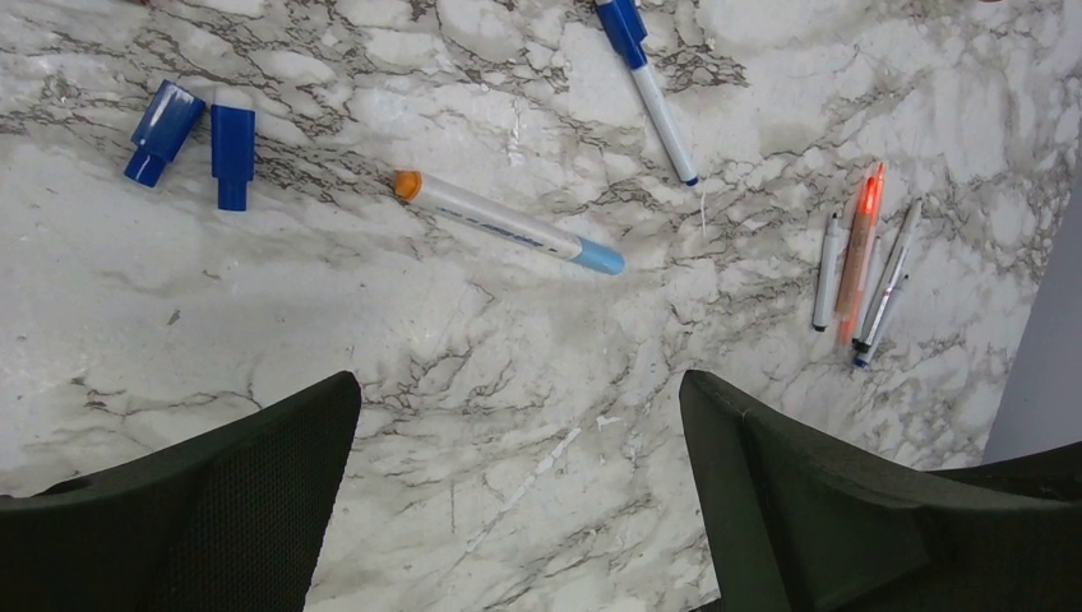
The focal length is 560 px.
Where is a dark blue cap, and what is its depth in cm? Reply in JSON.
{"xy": [231, 120], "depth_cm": 18.2}
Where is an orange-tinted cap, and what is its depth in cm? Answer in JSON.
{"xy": [407, 181], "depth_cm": 22.1}
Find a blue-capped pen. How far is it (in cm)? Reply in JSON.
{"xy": [622, 35], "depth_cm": 25.2}
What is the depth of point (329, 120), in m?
0.21
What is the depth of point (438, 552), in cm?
28.7
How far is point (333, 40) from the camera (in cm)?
20.1
